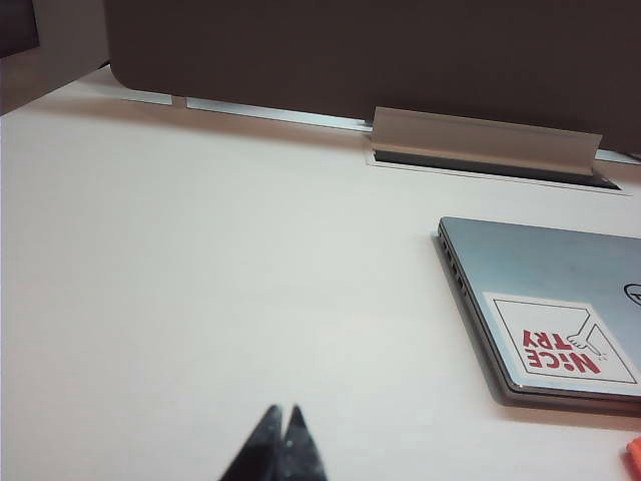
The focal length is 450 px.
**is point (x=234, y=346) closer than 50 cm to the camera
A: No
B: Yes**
B: Yes

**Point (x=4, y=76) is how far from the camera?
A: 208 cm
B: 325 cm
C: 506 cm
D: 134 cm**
B: 325 cm

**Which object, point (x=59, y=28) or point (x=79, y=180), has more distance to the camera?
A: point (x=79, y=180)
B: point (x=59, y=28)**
B: point (x=59, y=28)

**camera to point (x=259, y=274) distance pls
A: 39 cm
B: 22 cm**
A: 39 cm

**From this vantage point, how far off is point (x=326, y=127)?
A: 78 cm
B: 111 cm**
A: 78 cm

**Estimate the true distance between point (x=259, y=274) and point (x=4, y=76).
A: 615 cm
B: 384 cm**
B: 384 cm

